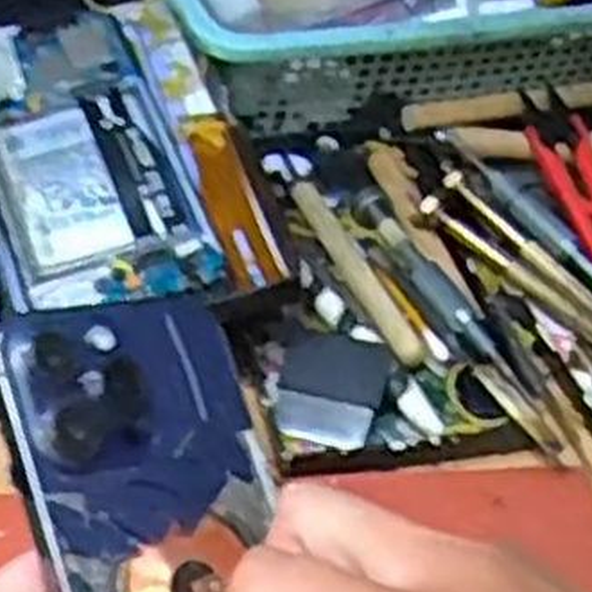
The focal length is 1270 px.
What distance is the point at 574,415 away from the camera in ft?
1.555

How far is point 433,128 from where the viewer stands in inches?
21.90

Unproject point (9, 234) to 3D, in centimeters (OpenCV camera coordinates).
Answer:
(-10.2, -2.2, 44.8)

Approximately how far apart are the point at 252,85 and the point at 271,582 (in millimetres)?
276

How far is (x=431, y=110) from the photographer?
1.835 ft

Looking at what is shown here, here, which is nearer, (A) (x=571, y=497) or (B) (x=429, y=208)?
(A) (x=571, y=497)

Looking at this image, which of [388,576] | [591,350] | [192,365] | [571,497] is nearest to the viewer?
[388,576]

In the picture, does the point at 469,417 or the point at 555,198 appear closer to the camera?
the point at 469,417

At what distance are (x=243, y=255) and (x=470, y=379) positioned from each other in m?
0.094

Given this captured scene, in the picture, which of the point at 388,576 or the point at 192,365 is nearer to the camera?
the point at 388,576

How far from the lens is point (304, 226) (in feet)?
1.714

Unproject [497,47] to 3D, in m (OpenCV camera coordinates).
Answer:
(0.086, -0.106, 0.549)

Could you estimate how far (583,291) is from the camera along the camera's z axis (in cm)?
50.7

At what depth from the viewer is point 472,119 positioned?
1.836 feet

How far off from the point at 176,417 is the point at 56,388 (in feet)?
0.128

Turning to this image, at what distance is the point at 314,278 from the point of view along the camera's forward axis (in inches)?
19.53

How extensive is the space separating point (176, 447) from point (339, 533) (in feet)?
0.163

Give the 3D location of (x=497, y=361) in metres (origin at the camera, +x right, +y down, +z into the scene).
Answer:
(0.074, 0.024, 0.467)

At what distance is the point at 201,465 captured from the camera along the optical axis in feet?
1.106

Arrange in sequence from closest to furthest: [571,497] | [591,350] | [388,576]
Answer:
[388,576] → [571,497] → [591,350]

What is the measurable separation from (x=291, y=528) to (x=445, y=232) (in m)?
0.223

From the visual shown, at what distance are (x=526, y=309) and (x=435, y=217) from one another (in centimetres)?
5.3

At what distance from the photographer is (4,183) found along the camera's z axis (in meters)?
0.461
